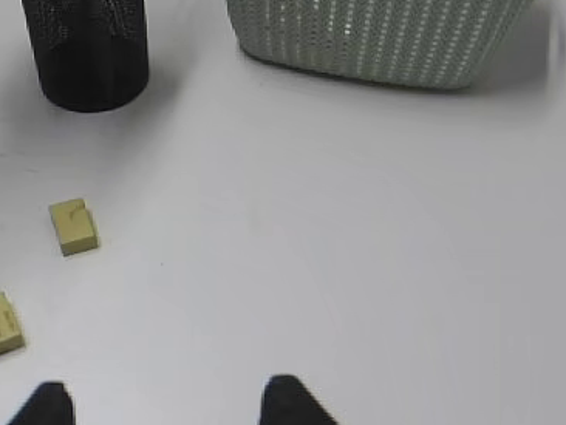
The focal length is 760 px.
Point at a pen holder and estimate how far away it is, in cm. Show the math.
Pixel: (81, 27)
Endpoints: (28, 27), (146, 20)
Apparent size = √((146 - 28)² + (27 - 20)²) = 118 px
Real size ≈ 7.3 cm
Distance from the camera = focal length · real size / apparent size = 760 · 7.3 / 118 = 47.0 cm
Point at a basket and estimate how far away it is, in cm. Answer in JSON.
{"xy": [381, 0], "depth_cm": 45.2}
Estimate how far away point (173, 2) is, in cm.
57.3
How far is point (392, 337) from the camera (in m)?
0.381
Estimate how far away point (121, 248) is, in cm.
42.5
